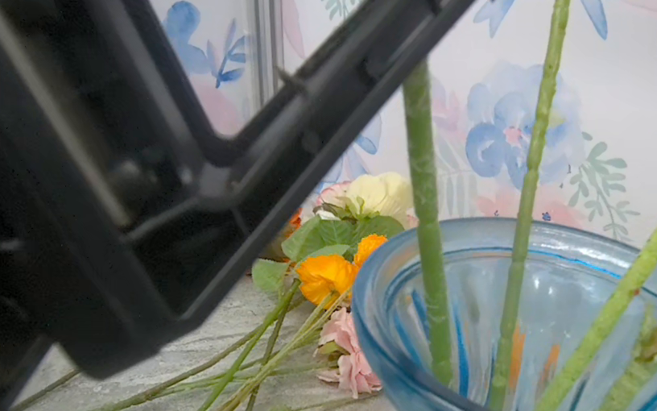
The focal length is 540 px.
less depth (the surface at (297, 342) vs the surface at (179, 292)):
surface at (179, 292)
depth order the surface at (361, 303) vs the surface at (320, 77) - farther:
surface at (361, 303)
the surface at (7, 112) vs the surface at (356, 388) nearer camera:
surface at (7, 112)
viewer distance to the surface at (631, 401) (m):
0.133
measured distance the surface at (179, 292) to the surface at (320, 77) (m):
0.035
